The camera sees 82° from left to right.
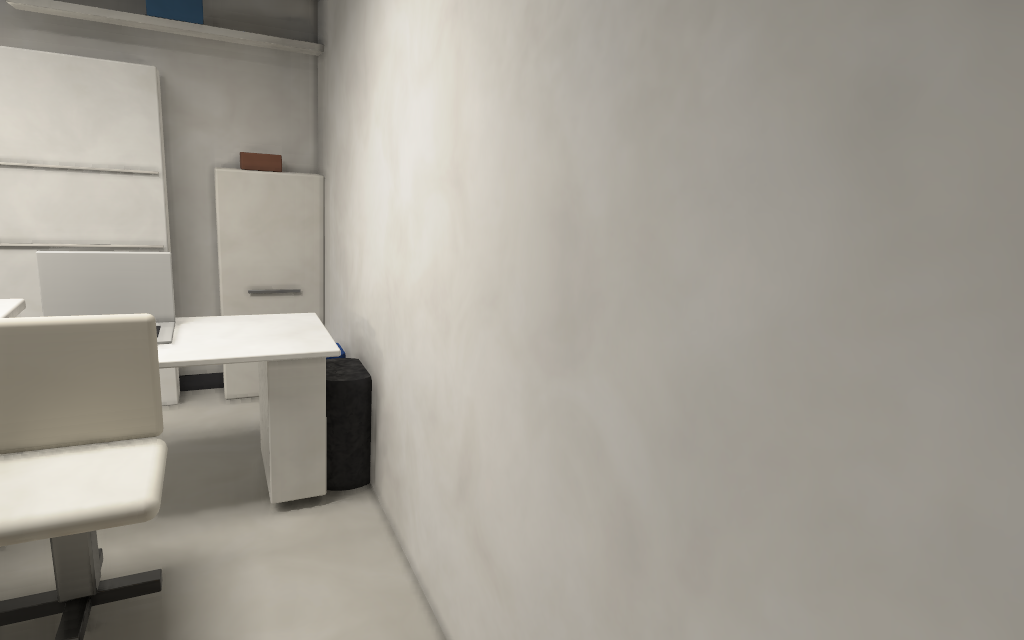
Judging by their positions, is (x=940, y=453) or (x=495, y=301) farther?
(x=495, y=301)

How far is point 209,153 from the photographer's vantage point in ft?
11.42

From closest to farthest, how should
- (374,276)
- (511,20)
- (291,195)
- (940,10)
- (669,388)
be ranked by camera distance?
(940,10), (669,388), (511,20), (374,276), (291,195)

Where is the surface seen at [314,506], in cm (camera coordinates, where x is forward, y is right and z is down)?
(260.4, -87.8, 82.9)

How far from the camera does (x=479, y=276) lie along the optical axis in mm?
1563

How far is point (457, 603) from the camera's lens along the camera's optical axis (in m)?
1.82

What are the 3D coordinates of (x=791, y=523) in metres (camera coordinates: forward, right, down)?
(0.736, 0.351, 0.256)

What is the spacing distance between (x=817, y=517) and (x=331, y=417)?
228.7 centimetres

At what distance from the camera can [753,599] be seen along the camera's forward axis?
0.79 meters

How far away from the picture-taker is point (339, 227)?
323.2cm

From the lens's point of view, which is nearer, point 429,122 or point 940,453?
point 940,453

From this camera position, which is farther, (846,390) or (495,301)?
(495,301)

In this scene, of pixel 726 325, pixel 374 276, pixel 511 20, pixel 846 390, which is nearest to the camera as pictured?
pixel 846 390

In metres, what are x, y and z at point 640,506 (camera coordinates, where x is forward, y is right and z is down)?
(1.001, 0.220, 0.319)

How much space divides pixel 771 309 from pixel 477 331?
945mm

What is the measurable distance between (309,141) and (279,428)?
2.05 m

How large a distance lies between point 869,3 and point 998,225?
274 mm

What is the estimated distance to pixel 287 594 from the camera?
6.788 feet

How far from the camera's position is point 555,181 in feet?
3.94

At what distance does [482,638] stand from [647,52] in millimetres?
1537

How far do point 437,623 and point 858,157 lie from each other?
6.299 feet

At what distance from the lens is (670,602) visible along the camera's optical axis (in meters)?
0.94

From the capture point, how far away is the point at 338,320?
337.5cm
